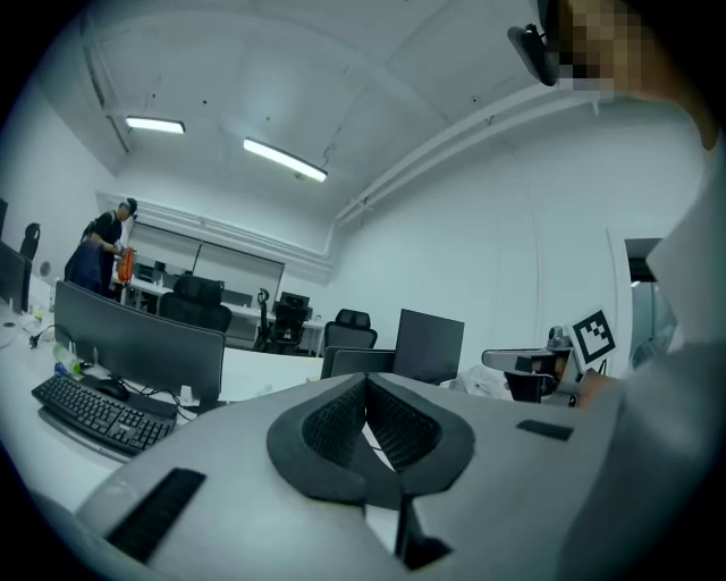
Input: Guess how far the spot at pixel column 388, row 185 is from the lens.
Output: Depth: 219 centimeters.
Input: What's the distance to the spot at pixel column 349, row 154 from the camera position?
Output: That's 226 centimeters.
Input: Distance from camera: which is greater, the spot at pixel column 398, row 226 or the spot at pixel column 313, row 365?
Output: I think the spot at pixel column 398, row 226.
Input: How far is it from the spot at pixel column 398, row 226 over to the spot at pixel column 363, row 338?
Output: Estimated: 156 centimeters.
Input: How far apart, point to point, are the spot at pixel column 388, row 185 and the spot at pixel column 473, row 171?
Output: That's roughly 115 centimeters.
Input: Who's farther from the camera here, the spot at pixel column 252, row 234 or the spot at pixel column 363, row 338?
Output: The spot at pixel column 252, row 234 is further.
Input: If you stretched a string from the spot at pixel column 252, row 234 straight to the spot at pixel column 313, row 365, how long would it be?
Output: My estimate is 264 centimeters.
Input: At what distance from the camera does the spot at pixel column 473, row 171 appear?
Output: 139 centimeters.
